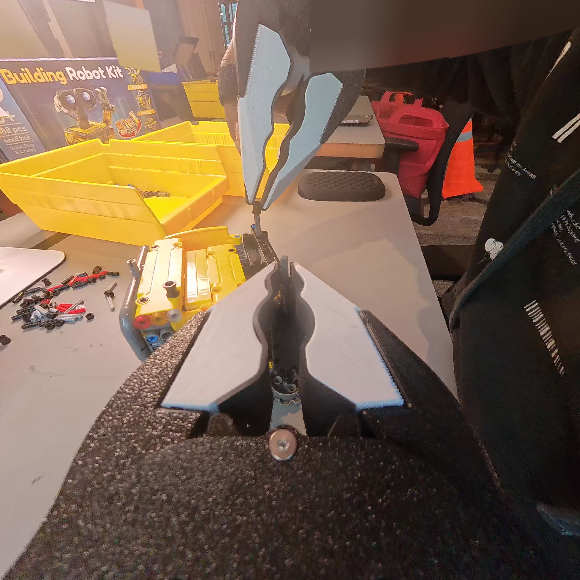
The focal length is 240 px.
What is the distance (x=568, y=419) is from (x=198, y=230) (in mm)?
274

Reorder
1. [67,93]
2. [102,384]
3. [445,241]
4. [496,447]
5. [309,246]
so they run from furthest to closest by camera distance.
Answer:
[445,241] > [67,93] > [309,246] > [102,384] > [496,447]

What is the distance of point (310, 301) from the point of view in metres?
0.103

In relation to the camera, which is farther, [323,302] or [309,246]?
[309,246]

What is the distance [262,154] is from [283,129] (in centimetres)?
49.0

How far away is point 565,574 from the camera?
0.418 feet

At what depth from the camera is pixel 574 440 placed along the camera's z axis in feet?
0.434

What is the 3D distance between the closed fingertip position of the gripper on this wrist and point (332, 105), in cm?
12.3

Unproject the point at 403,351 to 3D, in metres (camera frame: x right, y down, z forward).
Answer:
(0.037, 0.020, 0.079)

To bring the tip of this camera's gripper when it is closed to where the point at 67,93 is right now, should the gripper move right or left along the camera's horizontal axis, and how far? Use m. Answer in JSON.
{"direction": "left", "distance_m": 0.426}

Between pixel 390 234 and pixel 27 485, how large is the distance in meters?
0.478

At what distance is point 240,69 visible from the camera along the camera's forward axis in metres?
0.151

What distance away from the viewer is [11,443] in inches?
7.40

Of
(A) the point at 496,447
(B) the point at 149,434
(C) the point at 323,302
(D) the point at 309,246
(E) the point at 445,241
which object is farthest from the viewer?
(E) the point at 445,241

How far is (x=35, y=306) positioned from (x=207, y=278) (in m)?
0.272

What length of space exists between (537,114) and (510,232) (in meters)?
0.086

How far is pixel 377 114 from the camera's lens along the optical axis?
1.006m

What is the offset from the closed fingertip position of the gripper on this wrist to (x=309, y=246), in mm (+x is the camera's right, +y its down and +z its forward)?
(30, -55, 231)

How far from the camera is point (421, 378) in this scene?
0.232ft

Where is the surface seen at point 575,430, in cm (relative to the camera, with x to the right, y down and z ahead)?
(15.5, 7.7, 13.2)

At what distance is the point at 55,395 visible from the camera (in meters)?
0.215

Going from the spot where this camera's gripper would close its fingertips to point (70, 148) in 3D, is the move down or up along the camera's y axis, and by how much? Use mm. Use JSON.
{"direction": "up", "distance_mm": 253}

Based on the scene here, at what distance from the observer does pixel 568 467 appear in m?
0.133

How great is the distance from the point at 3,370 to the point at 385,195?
2.047 feet

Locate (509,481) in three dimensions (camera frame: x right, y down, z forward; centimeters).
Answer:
(14.1, 12.3, 15.6)

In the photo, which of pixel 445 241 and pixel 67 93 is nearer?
pixel 67 93

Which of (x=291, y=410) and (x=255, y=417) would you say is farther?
(x=291, y=410)
